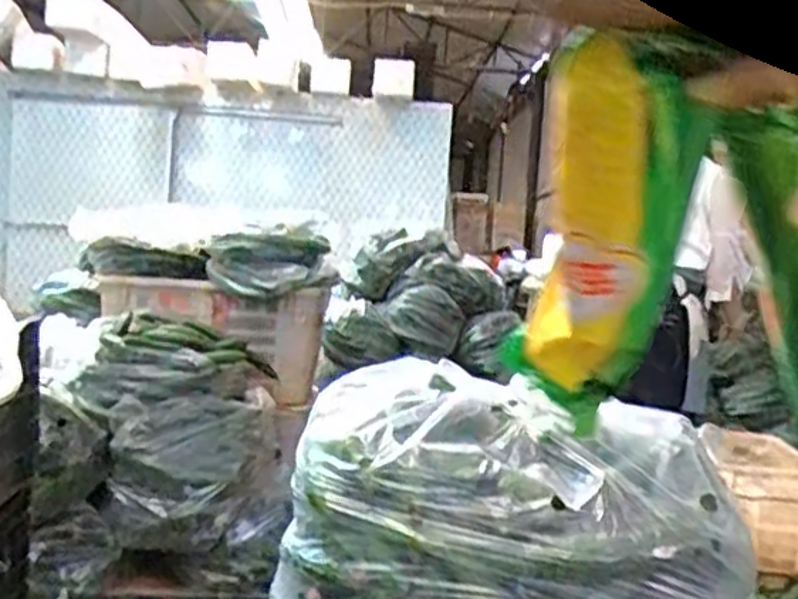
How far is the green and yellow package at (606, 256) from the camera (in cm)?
29.1
